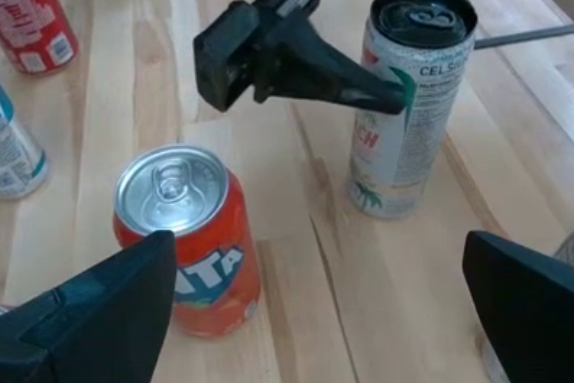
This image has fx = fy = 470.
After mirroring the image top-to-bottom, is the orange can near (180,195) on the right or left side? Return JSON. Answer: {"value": "left"}
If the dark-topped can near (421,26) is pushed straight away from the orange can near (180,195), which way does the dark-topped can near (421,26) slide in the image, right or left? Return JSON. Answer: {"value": "right"}
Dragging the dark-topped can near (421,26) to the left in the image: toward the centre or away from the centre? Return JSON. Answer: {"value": "toward the centre"}
